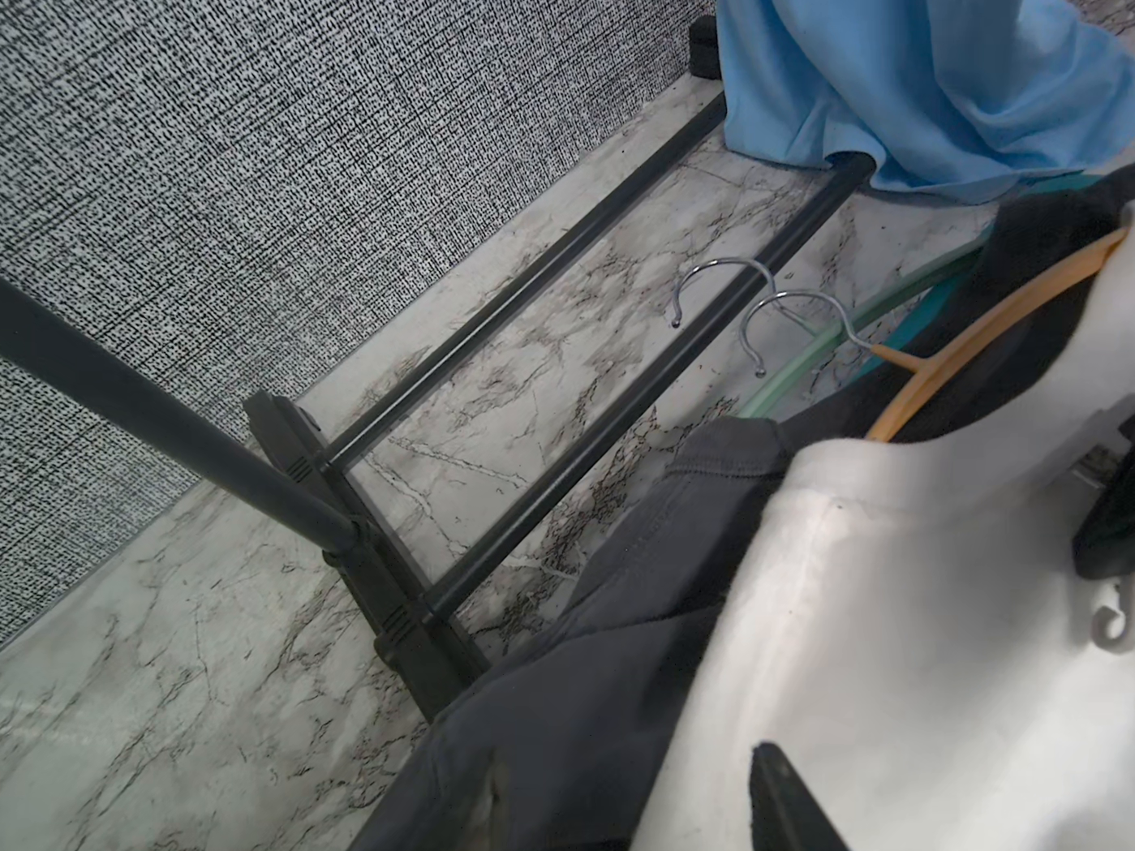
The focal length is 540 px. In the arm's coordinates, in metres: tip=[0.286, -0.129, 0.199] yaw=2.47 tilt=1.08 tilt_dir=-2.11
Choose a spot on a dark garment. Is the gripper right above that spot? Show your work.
Dark garment: at (629, 657)
Spot straight below the gripper: (654, 790)
Error right in the picture: about -0.010 m
Error up in the picture: about 0.035 m
Picture right, in the arm's axes = (cos(yaw), sin(yaw)) = (cos(2.47), sin(2.47)) = (-0.783, 0.622)
Picture up, in the arm's axes = (-sin(yaw), cos(yaw)) = (-0.622, -0.783)
Move = error right * picture right + error up * picture up = -0.010 * (-0.783, 0.622) + 0.035 * (-0.622, -0.783) = (-0.014, -0.034) m
New position = tip + move = (0.286, -0.129) + (-0.014, -0.034) = (0.272, -0.163) m
Length of the move = sqrt((-0.014)^2 + (-0.034)^2) = 0.037 m
Lined up (within 0.02 m)? 0.037 >= 0.02, so no
